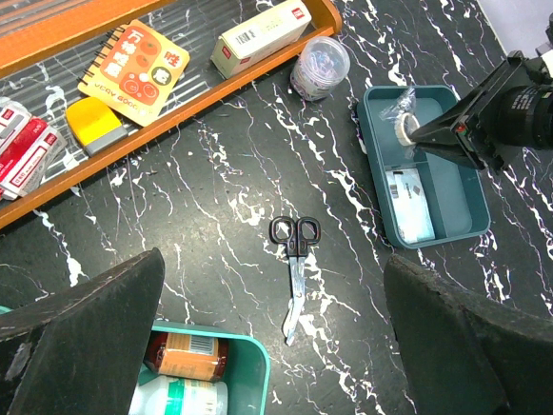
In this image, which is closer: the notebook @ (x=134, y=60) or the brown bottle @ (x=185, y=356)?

The brown bottle.

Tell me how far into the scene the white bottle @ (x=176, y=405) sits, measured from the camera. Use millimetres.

322 millimetres.

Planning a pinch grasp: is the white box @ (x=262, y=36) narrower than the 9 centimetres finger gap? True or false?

True.

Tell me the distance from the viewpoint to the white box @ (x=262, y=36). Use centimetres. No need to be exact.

41 centimetres.

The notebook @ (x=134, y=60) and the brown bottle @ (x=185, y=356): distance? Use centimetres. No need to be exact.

31 centimetres.

